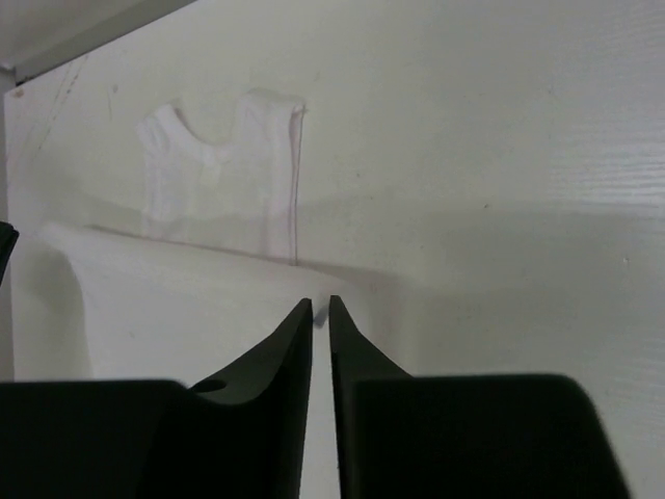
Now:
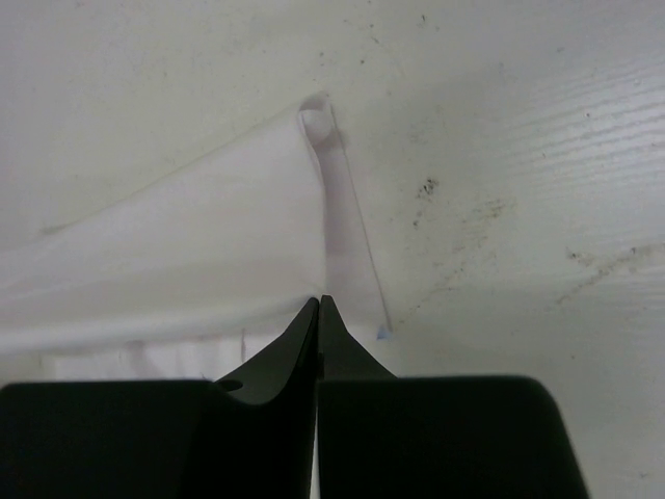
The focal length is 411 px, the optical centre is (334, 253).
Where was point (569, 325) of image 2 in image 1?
out of view
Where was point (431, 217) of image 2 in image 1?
out of view
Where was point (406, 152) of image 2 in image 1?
out of view
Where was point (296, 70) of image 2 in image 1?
out of view
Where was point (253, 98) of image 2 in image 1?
out of view
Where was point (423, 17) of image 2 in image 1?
out of view
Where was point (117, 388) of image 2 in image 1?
on the gripper
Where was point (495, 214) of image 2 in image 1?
out of view
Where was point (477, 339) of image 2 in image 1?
out of view
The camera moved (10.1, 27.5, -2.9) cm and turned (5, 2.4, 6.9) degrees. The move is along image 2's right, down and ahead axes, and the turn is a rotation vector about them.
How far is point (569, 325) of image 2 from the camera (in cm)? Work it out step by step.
In image 1: out of view, so can't triangulate
Depth ~ 16.5 cm
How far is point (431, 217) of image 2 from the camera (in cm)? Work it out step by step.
In image 1: out of view, so can't triangulate
Depth ~ 19.4 cm
